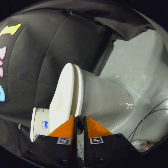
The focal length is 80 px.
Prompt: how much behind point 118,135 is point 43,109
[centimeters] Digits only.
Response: 46.9

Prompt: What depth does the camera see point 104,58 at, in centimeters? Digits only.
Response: 76.8

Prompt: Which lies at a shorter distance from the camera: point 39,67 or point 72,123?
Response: point 72,123

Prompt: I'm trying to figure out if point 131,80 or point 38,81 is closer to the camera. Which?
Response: point 131,80

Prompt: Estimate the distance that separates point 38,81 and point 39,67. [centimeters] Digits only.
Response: 15.8

